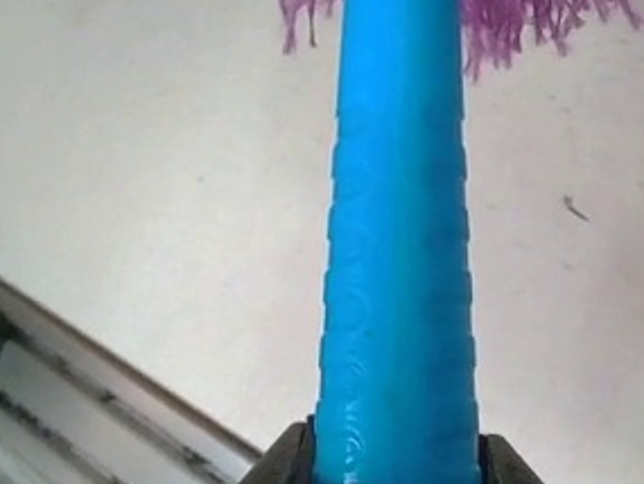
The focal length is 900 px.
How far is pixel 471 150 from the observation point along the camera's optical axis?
1.116 feet

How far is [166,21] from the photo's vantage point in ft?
1.456

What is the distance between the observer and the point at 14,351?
44.0 cm

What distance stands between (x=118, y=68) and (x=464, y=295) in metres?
0.365

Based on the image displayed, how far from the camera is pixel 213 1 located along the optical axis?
43.1 cm

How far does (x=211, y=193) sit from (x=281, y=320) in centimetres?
7.1

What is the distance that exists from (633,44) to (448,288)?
23.6 centimetres

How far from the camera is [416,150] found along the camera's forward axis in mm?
119

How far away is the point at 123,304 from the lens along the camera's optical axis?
411mm

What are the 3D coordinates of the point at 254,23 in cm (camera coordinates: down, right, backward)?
(-9.5, -2.9, -41.4)

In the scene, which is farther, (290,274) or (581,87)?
(290,274)

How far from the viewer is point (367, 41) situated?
0.413ft

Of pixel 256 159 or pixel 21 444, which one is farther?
pixel 21 444

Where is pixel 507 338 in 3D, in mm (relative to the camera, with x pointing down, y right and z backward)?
(34, 66, -312)

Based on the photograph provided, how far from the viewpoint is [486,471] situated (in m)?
0.118

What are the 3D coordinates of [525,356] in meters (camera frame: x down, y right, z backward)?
(0.040, 0.071, -0.307)

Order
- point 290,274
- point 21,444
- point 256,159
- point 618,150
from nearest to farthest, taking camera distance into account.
1. point 618,150
2. point 290,274
3. point 256,159
4. point 21,444

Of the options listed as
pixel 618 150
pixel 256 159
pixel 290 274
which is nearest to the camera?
pixel 618 150

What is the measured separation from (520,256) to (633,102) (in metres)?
0.066

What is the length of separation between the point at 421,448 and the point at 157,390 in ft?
0.977

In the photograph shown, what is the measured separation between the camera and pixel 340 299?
0.116 m

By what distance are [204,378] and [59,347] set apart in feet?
0.288

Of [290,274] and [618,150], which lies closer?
[618,150]
